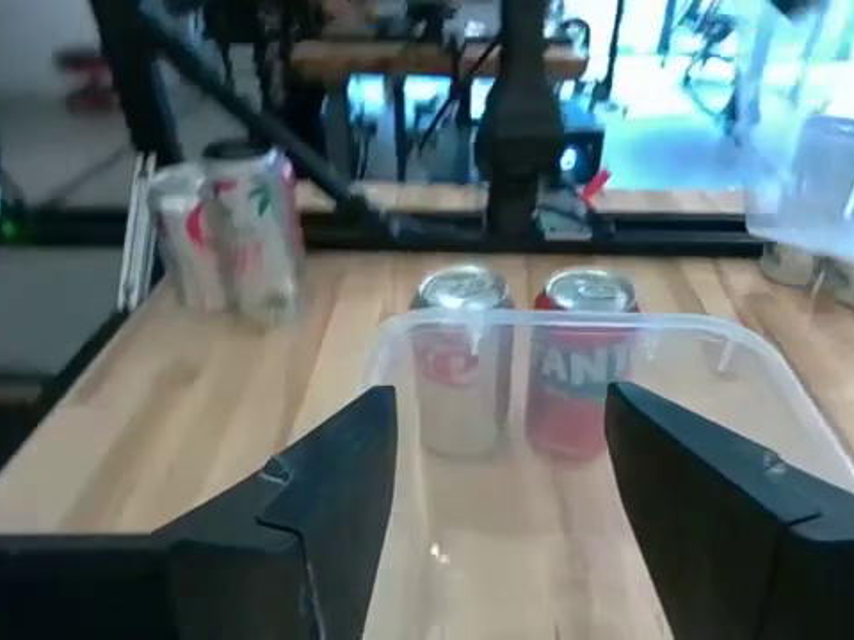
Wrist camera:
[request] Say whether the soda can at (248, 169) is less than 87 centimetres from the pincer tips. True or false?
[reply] true
